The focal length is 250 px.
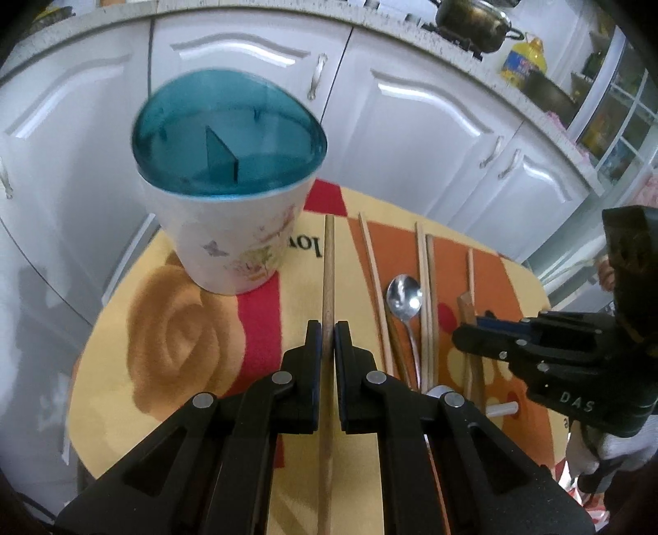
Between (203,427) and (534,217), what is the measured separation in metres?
0.937

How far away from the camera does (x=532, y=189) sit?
533 mm

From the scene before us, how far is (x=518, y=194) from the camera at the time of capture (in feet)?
1.834

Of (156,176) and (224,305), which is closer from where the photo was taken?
(156,176)

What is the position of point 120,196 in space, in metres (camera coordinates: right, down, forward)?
(-0.513, -0.181, 0.458)

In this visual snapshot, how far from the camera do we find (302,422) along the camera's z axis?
0.067m

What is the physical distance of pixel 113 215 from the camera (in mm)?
447

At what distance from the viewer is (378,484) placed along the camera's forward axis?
13.4cm

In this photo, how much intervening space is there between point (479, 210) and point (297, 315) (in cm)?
68.1

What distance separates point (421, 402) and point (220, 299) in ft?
0.553

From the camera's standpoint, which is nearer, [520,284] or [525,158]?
[520,284]

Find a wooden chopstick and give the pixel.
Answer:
(328, 264)

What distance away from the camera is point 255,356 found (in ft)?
0.570

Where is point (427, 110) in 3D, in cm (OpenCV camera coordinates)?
(22.1, -34.3, 43.6)

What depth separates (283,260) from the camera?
23.0 cm

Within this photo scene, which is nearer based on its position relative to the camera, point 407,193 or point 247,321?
point 247,321

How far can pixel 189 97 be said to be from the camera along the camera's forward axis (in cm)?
13.0

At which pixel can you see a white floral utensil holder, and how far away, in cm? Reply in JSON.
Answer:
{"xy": [230, 243], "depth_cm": 13.3}

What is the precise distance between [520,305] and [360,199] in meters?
0.285
